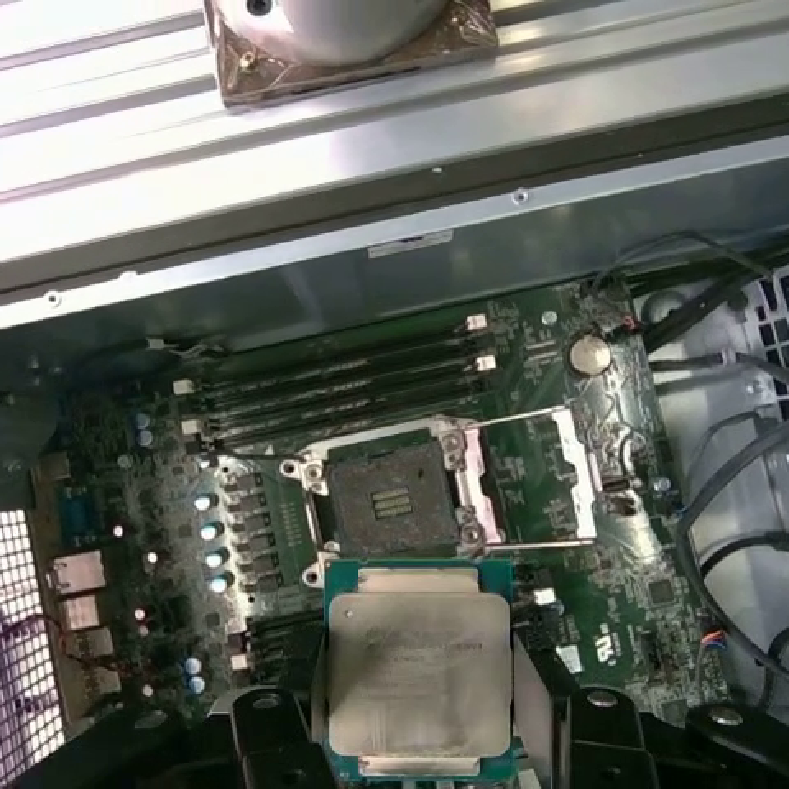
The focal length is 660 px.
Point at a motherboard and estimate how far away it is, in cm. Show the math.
Location: (477, 431)
Edges: (52, 579), (679, 496)
Apparent size = sqrt((679 - 52)^2 + (579 - 496)^2) = 632 px
Physical size: about 30.3 cm
Depth = focal length * physical size / apparent size = 660 * 30.3 / 632 = 31.6 cm
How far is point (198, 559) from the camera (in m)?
0.327
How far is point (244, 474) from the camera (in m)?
0.330
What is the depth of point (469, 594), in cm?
15.6
